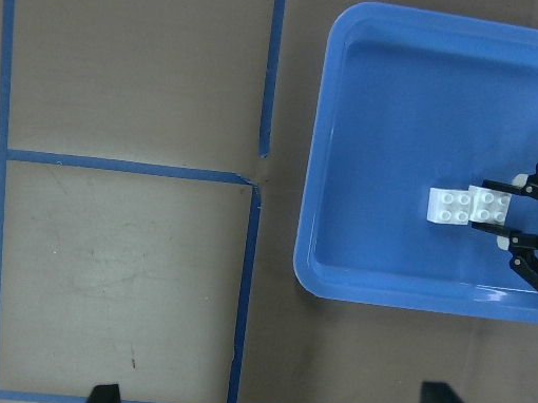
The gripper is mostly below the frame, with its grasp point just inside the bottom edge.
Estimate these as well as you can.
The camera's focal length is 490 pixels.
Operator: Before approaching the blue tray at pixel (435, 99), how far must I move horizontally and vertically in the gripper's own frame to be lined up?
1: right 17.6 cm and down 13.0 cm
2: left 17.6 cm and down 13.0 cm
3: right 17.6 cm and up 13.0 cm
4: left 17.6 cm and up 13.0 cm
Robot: 3
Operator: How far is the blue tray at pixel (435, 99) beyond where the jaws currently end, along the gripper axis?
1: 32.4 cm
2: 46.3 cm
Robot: 1
